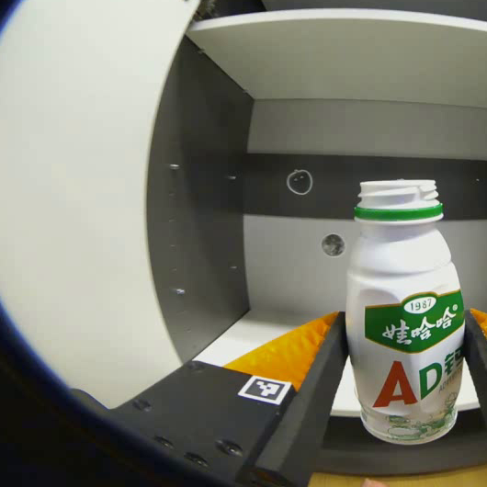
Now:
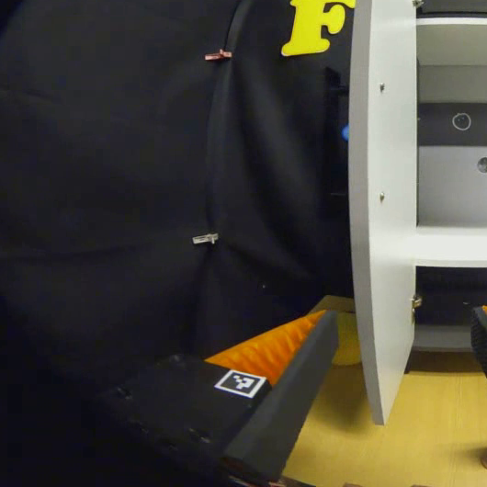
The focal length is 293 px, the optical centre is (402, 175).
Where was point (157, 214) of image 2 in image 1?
out of view
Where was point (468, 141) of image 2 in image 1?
[308, 210]
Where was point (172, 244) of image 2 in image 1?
out of view
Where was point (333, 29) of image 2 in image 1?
hidden
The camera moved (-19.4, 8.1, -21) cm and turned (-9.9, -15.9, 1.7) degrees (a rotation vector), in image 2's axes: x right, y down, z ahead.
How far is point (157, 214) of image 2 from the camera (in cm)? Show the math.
Same point in image 1: out of view, so can't triangulate
Depth ≈ 63.3 cm
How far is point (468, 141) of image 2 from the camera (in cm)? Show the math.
Same point in image 1: (308, 210)
Lens distortion: too large to triangulate
Depth ≈ 73.0 cm
